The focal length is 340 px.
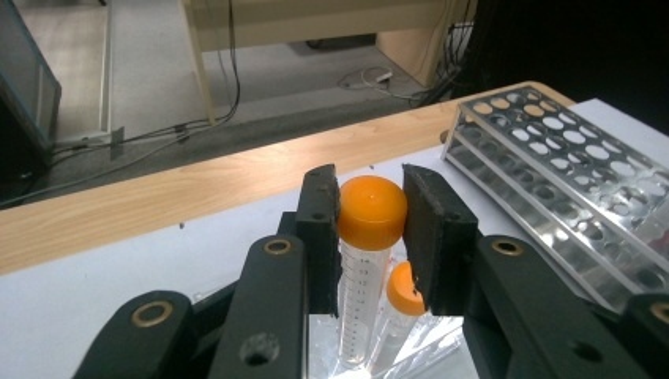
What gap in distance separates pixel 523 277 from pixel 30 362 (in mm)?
299

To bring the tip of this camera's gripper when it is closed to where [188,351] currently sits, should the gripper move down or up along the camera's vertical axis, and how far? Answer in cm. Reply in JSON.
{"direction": "down", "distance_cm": 2.5}

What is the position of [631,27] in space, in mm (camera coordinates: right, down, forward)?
(801, -436, 916)

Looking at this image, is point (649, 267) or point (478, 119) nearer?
point (649, 267)

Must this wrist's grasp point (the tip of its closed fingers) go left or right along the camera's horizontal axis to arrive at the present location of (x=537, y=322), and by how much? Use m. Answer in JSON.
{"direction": "right", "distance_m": 0.022}

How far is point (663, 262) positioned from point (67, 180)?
1.632 meters

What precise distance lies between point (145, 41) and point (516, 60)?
7.200ft

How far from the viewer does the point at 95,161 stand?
1.374m

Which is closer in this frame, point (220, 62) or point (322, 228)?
point (322, 228)

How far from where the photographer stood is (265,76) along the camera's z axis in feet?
6.388

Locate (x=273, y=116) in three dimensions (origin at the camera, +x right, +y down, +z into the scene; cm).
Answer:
(-29.4, -35.8, 166.6)

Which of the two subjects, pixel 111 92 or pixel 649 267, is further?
pixel 111 92

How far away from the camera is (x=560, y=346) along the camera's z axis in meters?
0.049

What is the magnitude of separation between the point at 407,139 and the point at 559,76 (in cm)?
99.1

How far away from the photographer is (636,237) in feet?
0.760

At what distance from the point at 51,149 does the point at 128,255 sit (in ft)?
4.685

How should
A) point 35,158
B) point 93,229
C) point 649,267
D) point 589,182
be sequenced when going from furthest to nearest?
point 35,158
point 93,229
point 589,182
point 649,267

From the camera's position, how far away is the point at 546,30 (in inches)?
44.65

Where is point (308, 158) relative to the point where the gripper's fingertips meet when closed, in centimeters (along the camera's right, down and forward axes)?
(-4.1, -3.9, 30.2)

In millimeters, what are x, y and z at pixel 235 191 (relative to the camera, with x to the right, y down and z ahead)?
(-106, 2, 369)

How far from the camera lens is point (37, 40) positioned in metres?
2.115

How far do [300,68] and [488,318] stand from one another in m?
2.110

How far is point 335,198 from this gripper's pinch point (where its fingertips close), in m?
0.021

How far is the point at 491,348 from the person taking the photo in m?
0.069

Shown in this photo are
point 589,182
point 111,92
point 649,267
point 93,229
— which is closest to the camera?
point 649,267

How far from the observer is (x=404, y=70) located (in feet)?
6.799

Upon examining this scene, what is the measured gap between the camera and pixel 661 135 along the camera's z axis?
44.8cm
